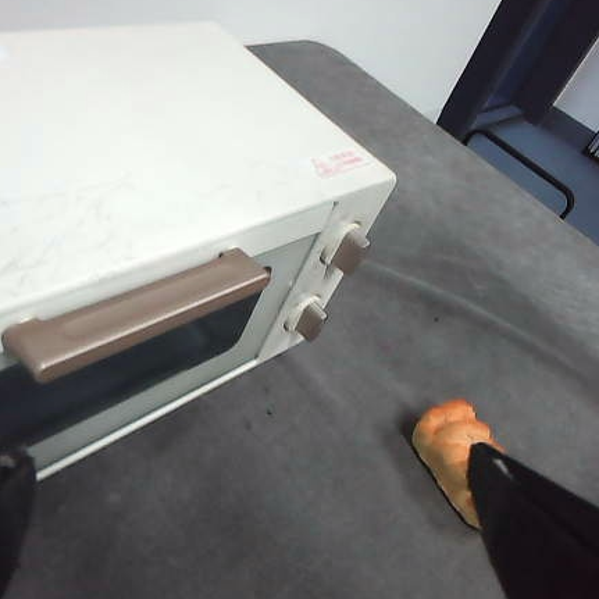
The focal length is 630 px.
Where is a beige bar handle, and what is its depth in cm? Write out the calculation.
Pixel: (136, 314)
Opposite edges: (130, 291), (147, 340)
Apparent size = √((147 − 130)² + (340 − 291)²) = 52 px
Physical size ≈ 2.5 cm
Depth = focal length × physical size / apparent size = 630 × 2.5 / 52 = 30.3 cm
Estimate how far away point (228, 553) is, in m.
0.427
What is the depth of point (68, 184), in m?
0.311
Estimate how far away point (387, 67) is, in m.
1.362
